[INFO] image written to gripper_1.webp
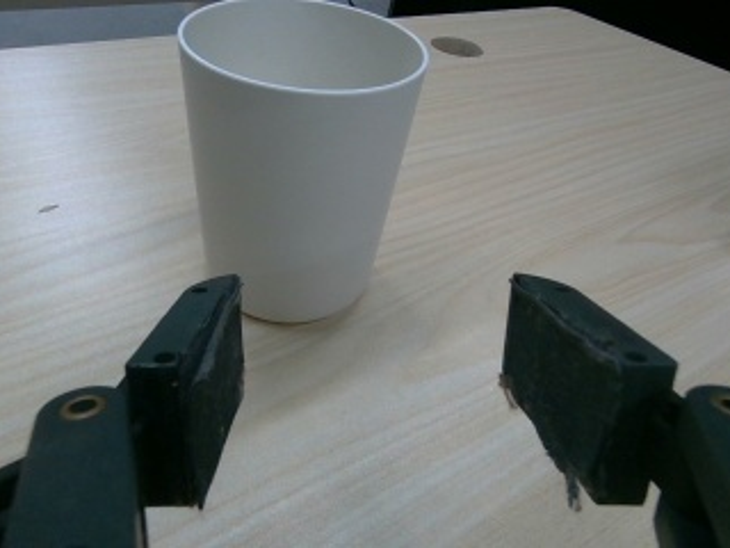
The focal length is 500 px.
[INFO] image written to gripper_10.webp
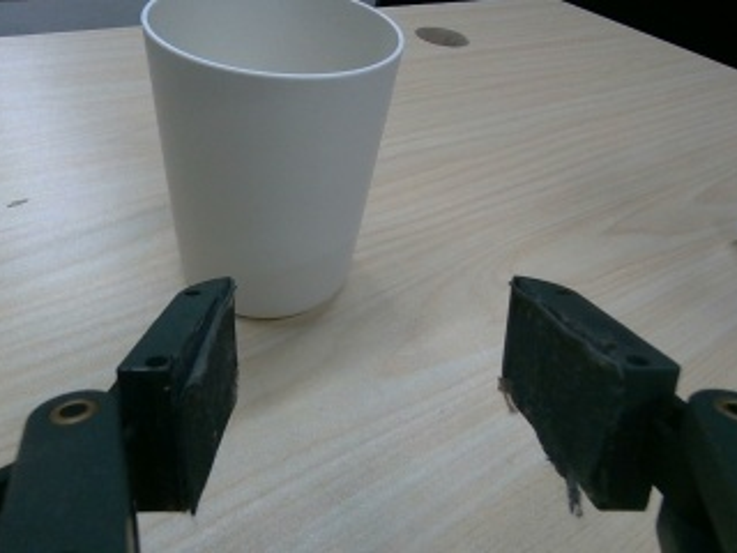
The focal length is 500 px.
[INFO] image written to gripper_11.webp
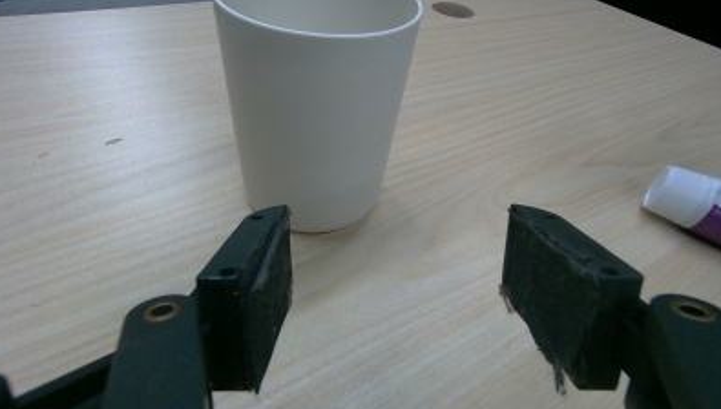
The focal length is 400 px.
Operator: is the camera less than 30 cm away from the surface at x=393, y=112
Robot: yes
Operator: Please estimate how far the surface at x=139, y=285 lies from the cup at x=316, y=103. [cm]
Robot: 10.4 cm
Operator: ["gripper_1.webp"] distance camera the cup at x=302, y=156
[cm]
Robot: 13.6 cm
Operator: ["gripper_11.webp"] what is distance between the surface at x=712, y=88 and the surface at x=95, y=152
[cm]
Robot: 50.3 cm
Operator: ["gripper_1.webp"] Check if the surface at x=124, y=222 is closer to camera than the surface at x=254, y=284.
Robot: no
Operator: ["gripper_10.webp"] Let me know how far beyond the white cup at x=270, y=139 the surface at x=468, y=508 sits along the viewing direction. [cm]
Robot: 2.1 cm
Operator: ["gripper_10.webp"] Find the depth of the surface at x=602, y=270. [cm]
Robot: 24.4 cm
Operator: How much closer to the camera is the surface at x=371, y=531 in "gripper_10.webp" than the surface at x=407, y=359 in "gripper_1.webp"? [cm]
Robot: 4.9 cm
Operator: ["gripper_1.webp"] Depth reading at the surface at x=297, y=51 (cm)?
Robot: 18.1 cm
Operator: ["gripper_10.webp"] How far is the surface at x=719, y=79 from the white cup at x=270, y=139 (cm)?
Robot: 50.5 cm
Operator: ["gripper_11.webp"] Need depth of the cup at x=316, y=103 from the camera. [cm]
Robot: 13.4 cm
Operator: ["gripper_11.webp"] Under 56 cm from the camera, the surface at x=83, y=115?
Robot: yes
